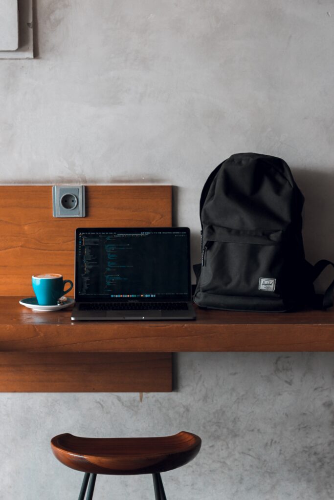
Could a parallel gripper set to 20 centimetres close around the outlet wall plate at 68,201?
Yep
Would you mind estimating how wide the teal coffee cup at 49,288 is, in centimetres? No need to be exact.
Roughly 10 centimetres
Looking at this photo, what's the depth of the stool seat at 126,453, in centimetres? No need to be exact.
Roughly 187 centimetres
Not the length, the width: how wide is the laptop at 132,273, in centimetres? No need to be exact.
Roughly 31 centimetres
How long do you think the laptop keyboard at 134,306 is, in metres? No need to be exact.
Roughly 0.28 metres
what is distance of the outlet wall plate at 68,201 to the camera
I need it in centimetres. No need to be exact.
Roughly 221 centimetres
